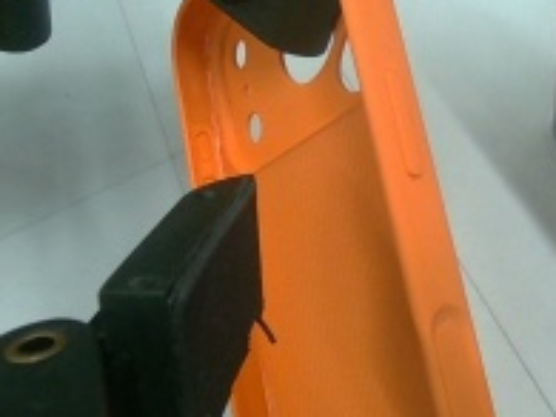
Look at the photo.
Does pixel (x=135, y=198) lie farther from the camera than pixel (x=543, y=415)? yes
From the camera, how far is pixel (x=138, y=324) in millimetres? ~71 millimeters
How far off is pixel (x=474, y=227) from whoever took this picture in millimetres? ~242 millimeters
Find the distance between pixel (x=506, y=269) and the camera. Measure in millimetres. ~228 millimeters
From the camera, how far is pixel (x=141, y=149) in millimetres? ~323 millimeters
